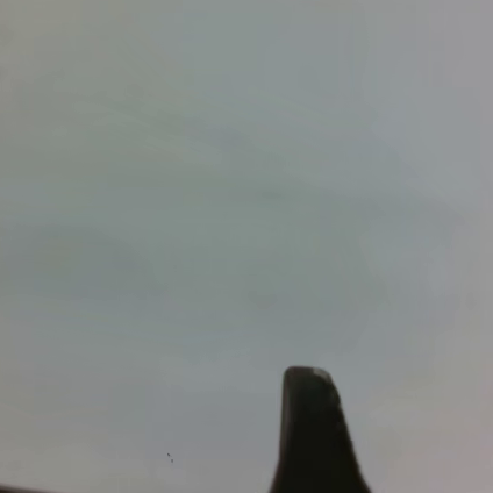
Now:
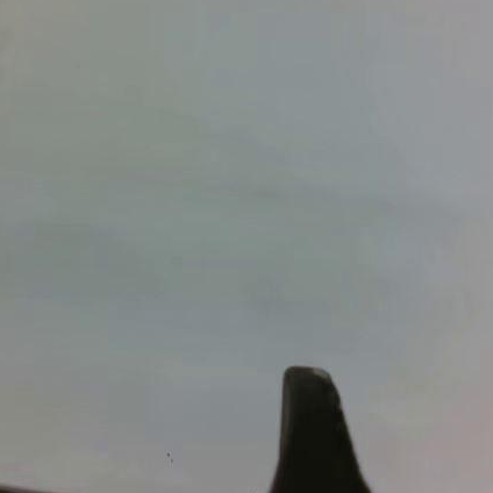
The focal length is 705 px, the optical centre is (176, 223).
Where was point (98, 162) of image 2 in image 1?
[98, 162]
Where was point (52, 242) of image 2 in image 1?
[53, 242]
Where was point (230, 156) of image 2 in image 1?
[231, 156]
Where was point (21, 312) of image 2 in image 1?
[21, 312]
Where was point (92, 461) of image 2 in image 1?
[92, 461]
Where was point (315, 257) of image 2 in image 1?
[315, 258]
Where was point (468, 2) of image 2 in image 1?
[468, 3]
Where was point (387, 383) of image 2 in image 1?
[387, 383]
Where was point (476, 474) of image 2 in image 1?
[476, 475]
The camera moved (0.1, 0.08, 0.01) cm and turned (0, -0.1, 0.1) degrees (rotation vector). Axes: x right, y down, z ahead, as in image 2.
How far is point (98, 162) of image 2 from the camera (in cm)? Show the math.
Match in image 1: (98, 162)
Lens distortion: small
With the camera's turn undone = (98, 162) rotated by (0, 0.1, -0.1) degrees = (99, 162)
Disparity in x = 99 - 98 = 1 px, too small to triangulate
Depth ~ 55.3 cm
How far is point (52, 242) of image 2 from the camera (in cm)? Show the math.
Match in image 1: (53, 242)
Lens distortion: small
With the camera's turn undone = (53, 242) rotated by (0, 0.1, -0.1) degrees = (54, 242)
Disparity in x = 54 - 52 = 2 px, too small to triangulate
Depth ~ 52.0 cm
